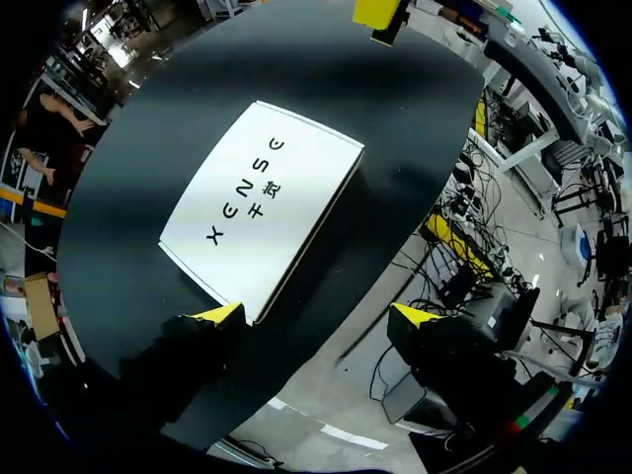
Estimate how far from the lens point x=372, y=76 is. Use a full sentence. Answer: In camera coordinates, point x=372, y=76 has a depth of 249mm.
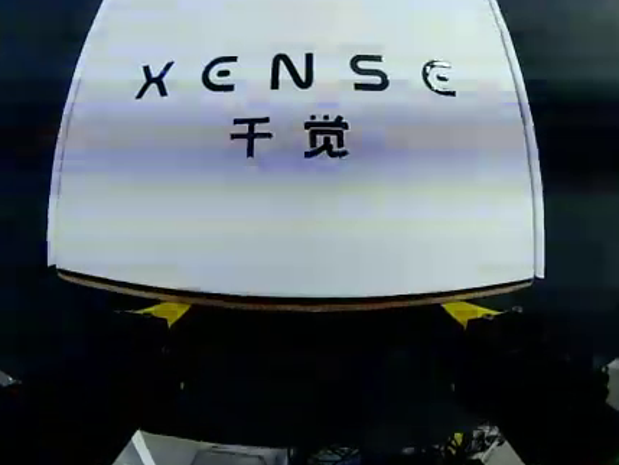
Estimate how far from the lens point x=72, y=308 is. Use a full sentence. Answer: In camera coordinates, point x=72, y=308 has a depth of 131mm.
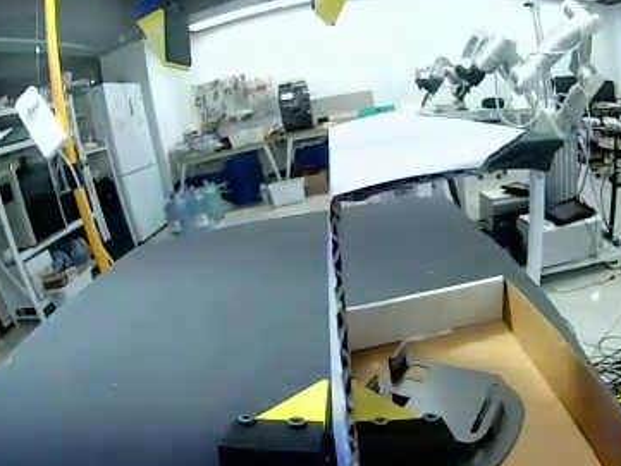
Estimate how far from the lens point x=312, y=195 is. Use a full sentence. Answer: In camera coordinates, point x=312, y=195 has a depth of 4262mm.
